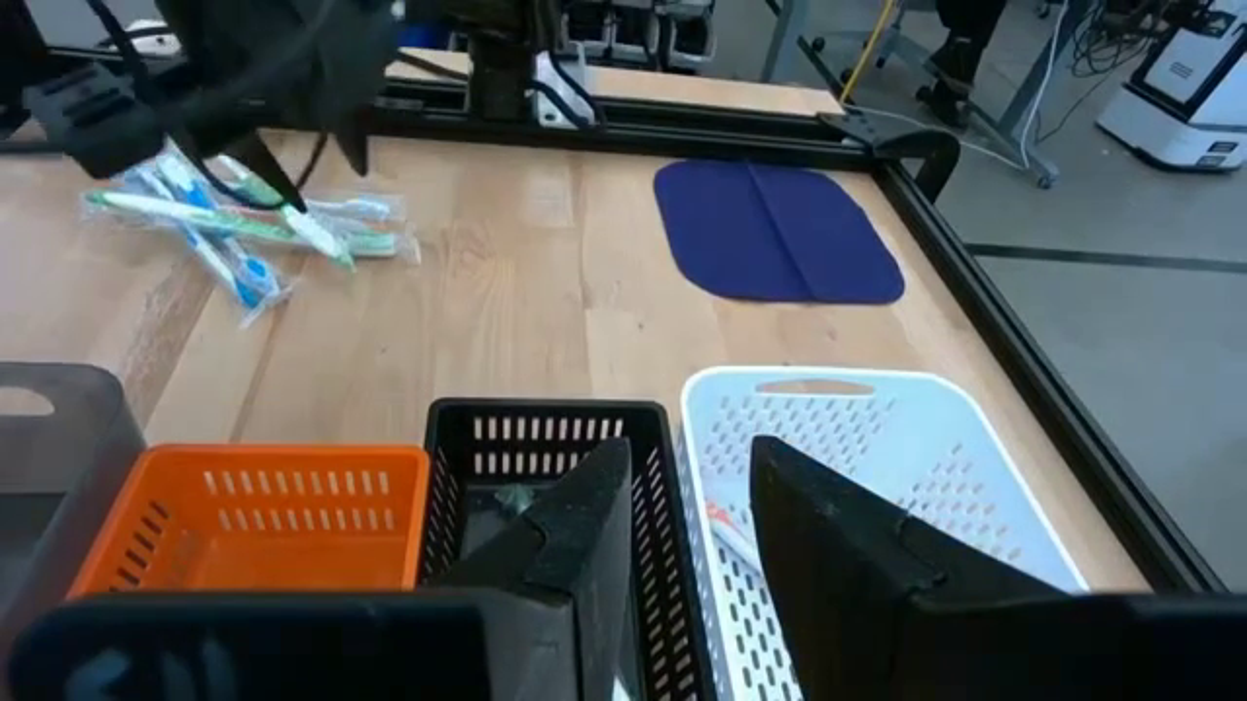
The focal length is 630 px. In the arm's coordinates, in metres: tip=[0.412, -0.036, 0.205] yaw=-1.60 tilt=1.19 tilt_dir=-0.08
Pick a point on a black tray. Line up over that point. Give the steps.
Black tray: at (503, 444)
Going straight down, the gripper lands: below the image
Gap right in the image: about -0.050 m
Gap up in the image: about 0.130 m
Image right, in the arm's axes = (cos(yaw), sin(yaw)) = (cos(-1.60), sin(-1.60)) = (-0.029, -1.000)
Image up, in the arm's axes = (-sin(yaw), cos(yaw)) = (1.000, -0.029)
Move = gap right * image right + gap up * image up = -0.050 * (-0.029, -1.000) + 0.130 * (1.000, -0.029) = (0.131, 0.046) m
Target = tip + move = (0.412, -0.036) + (0.131, 0.046) = (0.543, 0.010) m
Length of the move = sqrt(0.131^2 + 0.046^2) = 0.139 m
Lined up already (within 0.02 m)? 0.139 >= 0.02, so no
